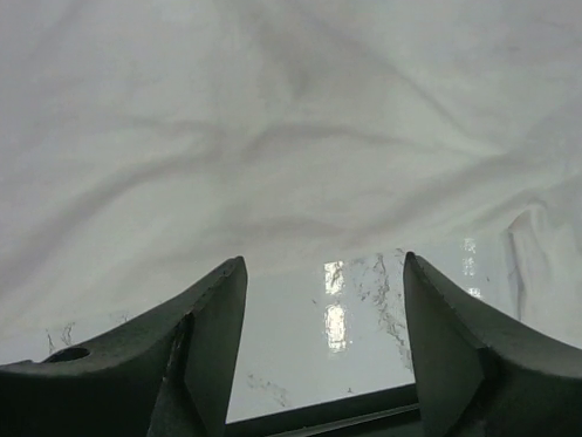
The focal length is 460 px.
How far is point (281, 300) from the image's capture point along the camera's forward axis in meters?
0.32

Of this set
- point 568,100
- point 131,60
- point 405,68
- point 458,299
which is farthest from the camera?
point 568,100

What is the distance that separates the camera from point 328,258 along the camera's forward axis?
1.036 feet

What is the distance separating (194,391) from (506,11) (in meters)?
0.32

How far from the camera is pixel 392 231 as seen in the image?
0.32 metres

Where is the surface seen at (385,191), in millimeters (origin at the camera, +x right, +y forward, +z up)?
(66, 314, 19)

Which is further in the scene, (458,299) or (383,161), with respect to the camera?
(383,161)

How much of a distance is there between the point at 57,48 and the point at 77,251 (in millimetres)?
115

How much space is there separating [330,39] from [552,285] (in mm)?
264

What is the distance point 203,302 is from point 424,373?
0.06m

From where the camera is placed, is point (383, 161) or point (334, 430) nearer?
point (383, 161)

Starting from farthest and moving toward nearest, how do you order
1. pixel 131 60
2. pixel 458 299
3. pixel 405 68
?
pixel 405 68 > pixel 131 60 > pixel 458 299

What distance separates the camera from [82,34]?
0.853 ft

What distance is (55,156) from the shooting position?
27.0cm

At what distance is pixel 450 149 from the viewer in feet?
1.04

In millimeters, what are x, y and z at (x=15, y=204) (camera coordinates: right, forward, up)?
(-156, 271, 8)

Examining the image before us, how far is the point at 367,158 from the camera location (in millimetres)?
306

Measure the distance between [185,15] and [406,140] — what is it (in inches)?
6.27

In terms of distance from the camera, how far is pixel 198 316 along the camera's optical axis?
98 mm

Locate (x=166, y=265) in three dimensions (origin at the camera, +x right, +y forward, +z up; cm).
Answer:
(-7.7, 29.5, -2.9)

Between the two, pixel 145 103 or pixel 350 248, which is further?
pixel 350 248

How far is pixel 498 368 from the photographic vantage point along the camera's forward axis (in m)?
0.07

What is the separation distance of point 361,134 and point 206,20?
0.385 ft
